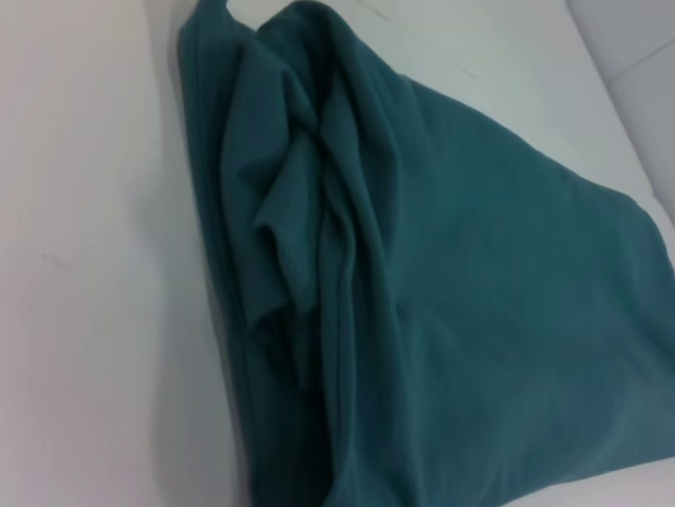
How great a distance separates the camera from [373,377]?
22.3 centimetres

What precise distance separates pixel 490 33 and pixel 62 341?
1.813ft

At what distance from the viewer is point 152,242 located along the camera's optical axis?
21.3cm

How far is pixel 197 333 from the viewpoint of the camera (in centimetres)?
20.9

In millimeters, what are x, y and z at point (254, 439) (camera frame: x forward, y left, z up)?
(201, 24, -57)

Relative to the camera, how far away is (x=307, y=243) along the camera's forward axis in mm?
225

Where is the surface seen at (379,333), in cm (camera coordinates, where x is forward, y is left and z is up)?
(22.8, -1.7, -2.7)

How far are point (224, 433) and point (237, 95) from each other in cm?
13.0

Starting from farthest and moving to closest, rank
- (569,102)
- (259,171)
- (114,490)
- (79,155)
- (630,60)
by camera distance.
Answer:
(630,60), (569,102), (259,171), (79,155), (114,490)

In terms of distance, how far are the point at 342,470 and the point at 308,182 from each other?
0.108 meters

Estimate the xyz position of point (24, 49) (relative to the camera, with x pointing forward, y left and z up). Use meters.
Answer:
(0.211, 0.099, 0.068)

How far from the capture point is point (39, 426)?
0.162 meters

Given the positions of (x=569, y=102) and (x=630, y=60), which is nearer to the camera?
(x=569, y=102)

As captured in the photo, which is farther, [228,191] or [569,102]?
[569,102]

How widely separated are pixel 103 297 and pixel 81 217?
27 mm

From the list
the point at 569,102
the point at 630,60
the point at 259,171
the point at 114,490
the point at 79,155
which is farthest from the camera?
the point at 630,60

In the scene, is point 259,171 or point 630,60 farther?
point 630,60

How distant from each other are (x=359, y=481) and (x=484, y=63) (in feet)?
1.472

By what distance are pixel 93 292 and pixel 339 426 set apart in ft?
0.279

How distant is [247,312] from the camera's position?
0.211 m

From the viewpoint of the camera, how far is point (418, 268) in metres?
0.308

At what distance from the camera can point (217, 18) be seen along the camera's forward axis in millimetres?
273

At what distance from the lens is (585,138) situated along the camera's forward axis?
0.710 m
